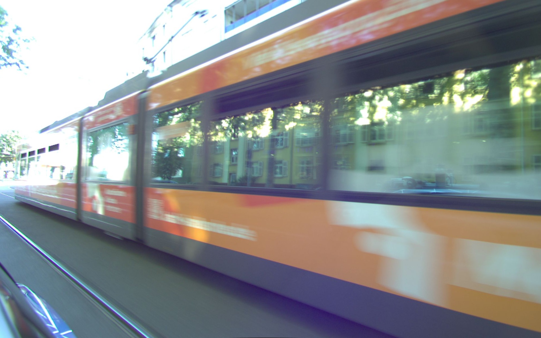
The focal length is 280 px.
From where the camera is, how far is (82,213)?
7102 millimetres

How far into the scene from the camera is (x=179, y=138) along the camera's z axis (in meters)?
4.23

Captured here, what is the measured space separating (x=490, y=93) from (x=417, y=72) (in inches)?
20.5

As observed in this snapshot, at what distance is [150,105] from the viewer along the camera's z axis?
478cm

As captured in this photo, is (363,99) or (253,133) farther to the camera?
(253,133)

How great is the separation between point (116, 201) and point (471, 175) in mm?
5685

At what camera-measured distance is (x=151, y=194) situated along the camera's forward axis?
4.69m

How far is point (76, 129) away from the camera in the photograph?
7.46 metres

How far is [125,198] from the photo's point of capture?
5234 millimetres

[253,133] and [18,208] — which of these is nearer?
[253,133]

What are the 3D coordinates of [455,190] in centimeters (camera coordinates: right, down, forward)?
(124, 14, 184)

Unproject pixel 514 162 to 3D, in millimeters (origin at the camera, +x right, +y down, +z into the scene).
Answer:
(1481, -30, 1680)

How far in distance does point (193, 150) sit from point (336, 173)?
2244 mm

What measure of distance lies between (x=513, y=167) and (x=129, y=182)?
5226 mm

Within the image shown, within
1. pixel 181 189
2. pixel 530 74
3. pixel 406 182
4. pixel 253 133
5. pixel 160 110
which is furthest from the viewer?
pixel 160 110

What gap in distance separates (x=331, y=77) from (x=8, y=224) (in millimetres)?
10132

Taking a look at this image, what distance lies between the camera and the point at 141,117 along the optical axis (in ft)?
16.2

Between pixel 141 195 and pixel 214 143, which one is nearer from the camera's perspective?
pixel 214 143

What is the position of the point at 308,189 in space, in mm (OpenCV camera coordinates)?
(852, 407, 5612)

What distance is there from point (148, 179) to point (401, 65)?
414 cm

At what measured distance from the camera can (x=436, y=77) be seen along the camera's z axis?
6.37 ft

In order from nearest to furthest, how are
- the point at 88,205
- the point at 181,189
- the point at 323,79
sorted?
1. the point at 323,79
2. the point at 181,189
3. the point at 88,205

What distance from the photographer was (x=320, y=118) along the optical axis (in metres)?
2.56
